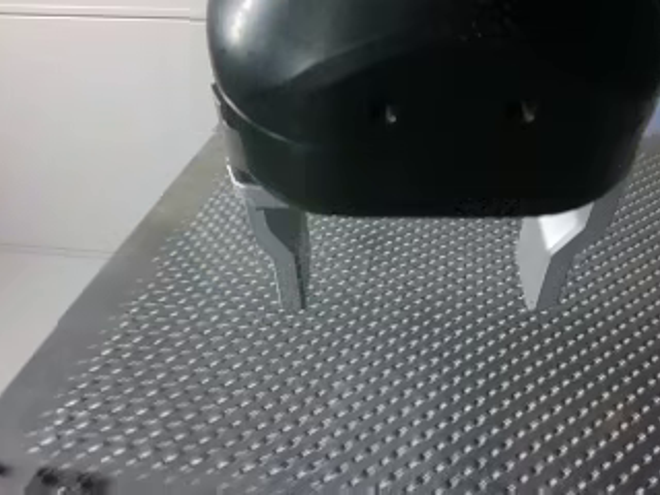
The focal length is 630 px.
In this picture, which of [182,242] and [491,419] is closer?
[491,419]

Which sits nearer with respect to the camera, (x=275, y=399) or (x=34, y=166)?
(x=275, y=399)

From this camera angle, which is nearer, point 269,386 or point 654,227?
point 269,386

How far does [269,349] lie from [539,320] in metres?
0.253

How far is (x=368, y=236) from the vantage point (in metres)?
0.712

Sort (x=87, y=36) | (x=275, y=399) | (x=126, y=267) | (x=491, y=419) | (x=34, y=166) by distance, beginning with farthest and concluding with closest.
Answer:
(x=34, y=166)
(x=87, y=36)
(x=126, y=267)
(x=275, y=399)
(x=491, y=419)

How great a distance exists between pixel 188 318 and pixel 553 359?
33.9 cm

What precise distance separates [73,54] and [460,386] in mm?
1357

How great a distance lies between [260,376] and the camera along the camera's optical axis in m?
0.537

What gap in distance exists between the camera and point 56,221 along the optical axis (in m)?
1.851

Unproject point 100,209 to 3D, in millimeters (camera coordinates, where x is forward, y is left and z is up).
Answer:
(1796, 637, 105)

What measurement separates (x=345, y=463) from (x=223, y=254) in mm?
305

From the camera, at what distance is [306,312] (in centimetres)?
60.5

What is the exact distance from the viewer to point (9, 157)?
1.744 meters

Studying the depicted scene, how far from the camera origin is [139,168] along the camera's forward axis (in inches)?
66.54

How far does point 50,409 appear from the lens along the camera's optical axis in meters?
0.520

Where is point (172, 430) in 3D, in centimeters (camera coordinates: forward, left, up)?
(49.6, 12.3, -14.3)

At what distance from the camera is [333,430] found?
48.5 cm

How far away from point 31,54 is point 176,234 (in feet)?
3.491

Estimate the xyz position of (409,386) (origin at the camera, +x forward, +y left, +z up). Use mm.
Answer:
(519, -66, -117)

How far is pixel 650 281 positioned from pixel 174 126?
1.255 meters

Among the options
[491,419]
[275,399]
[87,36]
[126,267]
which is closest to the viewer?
[491,419]

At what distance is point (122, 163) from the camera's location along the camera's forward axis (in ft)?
5.554
